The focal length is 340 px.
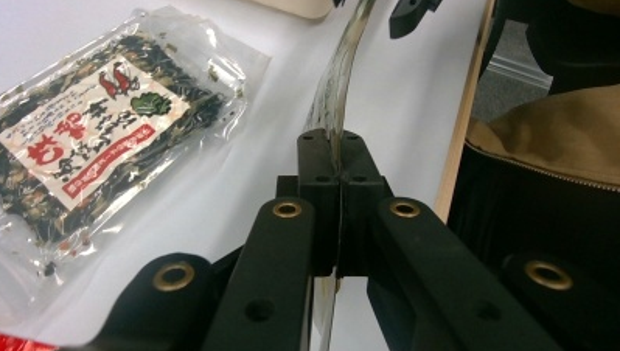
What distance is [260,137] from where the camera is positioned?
0.292 meters

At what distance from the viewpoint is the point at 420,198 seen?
0.904 ft

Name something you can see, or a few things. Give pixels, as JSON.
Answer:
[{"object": "sachet", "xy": [334, 86]}]

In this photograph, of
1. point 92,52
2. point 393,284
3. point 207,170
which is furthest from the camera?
point 92,52

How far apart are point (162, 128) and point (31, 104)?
11.9 centimetres

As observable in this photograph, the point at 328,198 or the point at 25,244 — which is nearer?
the point at 328,198

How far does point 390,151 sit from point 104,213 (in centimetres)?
23.0

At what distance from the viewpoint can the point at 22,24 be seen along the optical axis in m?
0.338

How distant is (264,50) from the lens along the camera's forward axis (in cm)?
33.9

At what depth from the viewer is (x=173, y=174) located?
0.868 ft

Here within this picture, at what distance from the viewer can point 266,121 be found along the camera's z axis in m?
0.300

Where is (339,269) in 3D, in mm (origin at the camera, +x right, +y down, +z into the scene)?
(8, 25, 91)

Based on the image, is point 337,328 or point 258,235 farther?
point 337,328

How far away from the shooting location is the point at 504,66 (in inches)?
50.65

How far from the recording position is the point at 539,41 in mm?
357

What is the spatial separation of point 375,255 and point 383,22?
1.145ft

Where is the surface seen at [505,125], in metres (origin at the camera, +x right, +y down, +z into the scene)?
(0.209, -0.054, 0.360)

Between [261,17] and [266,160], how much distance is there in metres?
0.177
